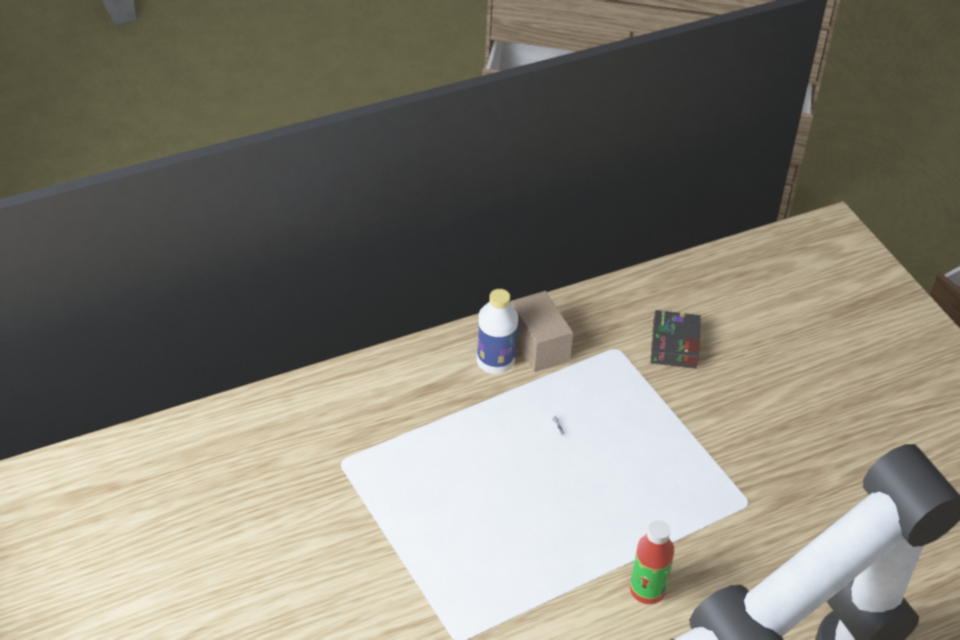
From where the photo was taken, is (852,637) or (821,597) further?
(852,637)

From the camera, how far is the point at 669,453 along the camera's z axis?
2.43 metres

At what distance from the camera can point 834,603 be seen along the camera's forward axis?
2119mm

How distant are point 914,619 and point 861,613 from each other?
7.2 centimetres

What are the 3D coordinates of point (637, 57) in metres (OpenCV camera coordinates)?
(0.258, -0.431, 2.636)

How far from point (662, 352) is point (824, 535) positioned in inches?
25.35

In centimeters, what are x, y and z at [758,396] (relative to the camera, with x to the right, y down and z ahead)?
(43.7, 12.0, 252.1)

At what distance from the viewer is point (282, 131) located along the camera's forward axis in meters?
2.43

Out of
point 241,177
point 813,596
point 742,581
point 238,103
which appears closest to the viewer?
point 813,596

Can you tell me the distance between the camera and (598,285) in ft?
8.79

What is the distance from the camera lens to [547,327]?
2513 mm

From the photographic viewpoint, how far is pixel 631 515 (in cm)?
234.7

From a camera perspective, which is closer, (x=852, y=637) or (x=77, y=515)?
(x=852, y=637)

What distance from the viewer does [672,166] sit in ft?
9.39

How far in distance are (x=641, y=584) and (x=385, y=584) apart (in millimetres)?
357

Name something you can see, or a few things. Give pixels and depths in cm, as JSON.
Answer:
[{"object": "bottle", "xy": [652, 564], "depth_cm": 217.5}]

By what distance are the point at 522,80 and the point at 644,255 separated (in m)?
0.57

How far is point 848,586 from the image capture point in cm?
210.3
